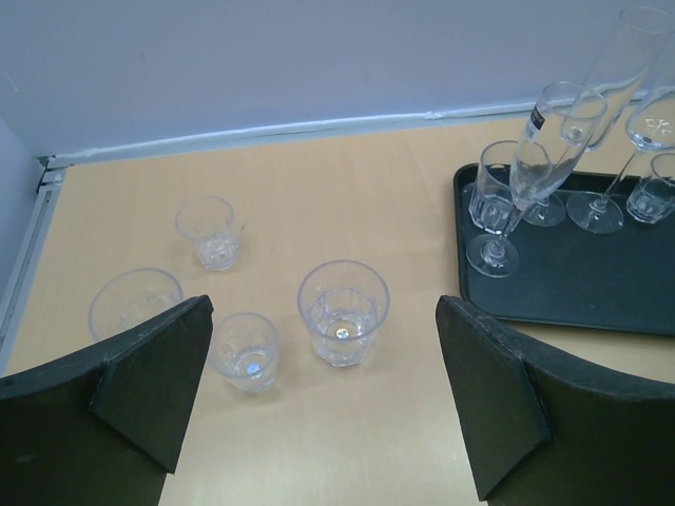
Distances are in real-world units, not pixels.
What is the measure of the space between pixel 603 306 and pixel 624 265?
0.074 m

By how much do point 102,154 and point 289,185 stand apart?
306 mm

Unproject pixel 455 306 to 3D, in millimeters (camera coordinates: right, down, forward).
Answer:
(37, 15, 133)

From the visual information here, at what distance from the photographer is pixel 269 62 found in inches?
22.58

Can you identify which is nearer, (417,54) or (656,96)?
(656,96)

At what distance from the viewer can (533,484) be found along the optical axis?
0.080 metres

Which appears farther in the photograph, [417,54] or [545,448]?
[417,54]

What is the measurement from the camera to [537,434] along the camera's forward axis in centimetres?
7.7

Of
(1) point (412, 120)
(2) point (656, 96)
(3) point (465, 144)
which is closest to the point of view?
(2) point (656, 96)

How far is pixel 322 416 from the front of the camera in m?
0.400

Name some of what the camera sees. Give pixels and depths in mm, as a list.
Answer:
- tumbler (343, 313): 462 mm

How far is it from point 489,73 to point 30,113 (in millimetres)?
681

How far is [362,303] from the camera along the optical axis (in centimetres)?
43.6

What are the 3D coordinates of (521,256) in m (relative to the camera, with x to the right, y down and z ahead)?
(0.223, -0.003, 0.508)

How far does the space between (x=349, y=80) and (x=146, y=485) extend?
61.2cm

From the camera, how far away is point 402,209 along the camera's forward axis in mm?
552

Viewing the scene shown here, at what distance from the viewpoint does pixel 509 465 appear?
90 mm

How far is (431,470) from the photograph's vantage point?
37.3 centimetres
